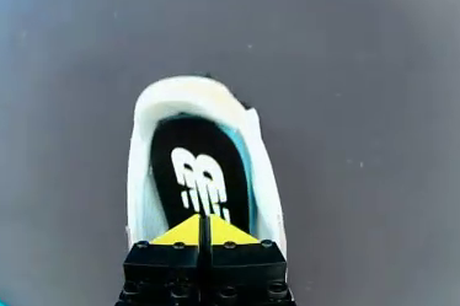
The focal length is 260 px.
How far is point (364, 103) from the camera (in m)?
0.221
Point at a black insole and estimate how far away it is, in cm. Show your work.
Location: (196, 159)
Edges: (153, 174), (245, 174)
Size in pixels = 245 - 153 = 92 px
Real size ≈ 5.4 cm
Depth = focal length × real size / size in pixels = 260 × 5.4 / 92 = 15.3 cm
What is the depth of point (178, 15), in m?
0.267
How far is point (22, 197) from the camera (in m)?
0.245
